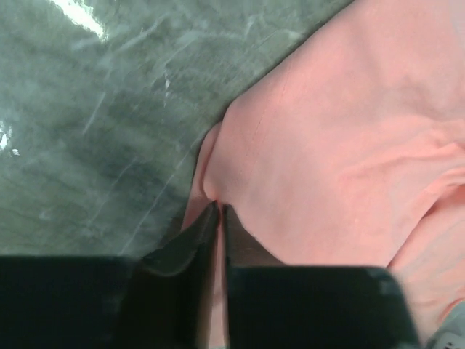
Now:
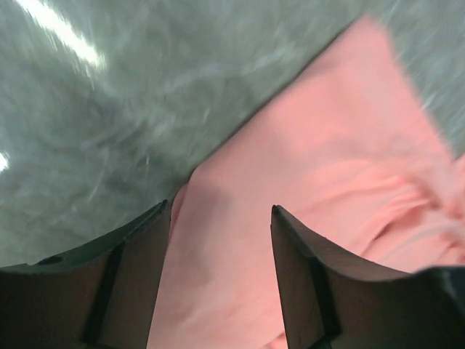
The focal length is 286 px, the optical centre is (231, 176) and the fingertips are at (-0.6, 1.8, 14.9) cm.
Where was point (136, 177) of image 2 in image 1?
[152, 106]
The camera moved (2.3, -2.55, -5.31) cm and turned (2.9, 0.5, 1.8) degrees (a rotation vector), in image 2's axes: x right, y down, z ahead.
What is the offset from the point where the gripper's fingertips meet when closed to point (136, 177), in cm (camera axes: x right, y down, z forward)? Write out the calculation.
In image 1: (152, 106)
Lens distortion: small
With the camera's turn undone = (152, 106) rotated by (-2.9, -0.5, -1.8) degrees = (148, 124)
Disparity in y = 124 - 177 = -53 px
Pixels from centre = 124 - 176 = -52 px
Depth = (focal length * move down - pixels from centre * move ahead) / disparity = (286 * (-2.55) - (-52) * (-5.31)) / (-53) = (-729.3 - 276.12) / (-53) = -1005.42 / (-53) = 19.0 cm
Right of the camera = (x - centre x) * depth / focal length = (136 - 231) * 19.0 / 286 = -6.3 cm
Down from the camera = (y - centre y) * depth / focal length = (177 - 176) * 19.0 / 286 = 0.1 cm
Offset = (right, down, depth) - fingertips = (-6.3, 0.1, 19.0) - (-0.6, 1.8, 14.9) = (-5.7, -1.7, 4.1) cm
Between the fingers? no
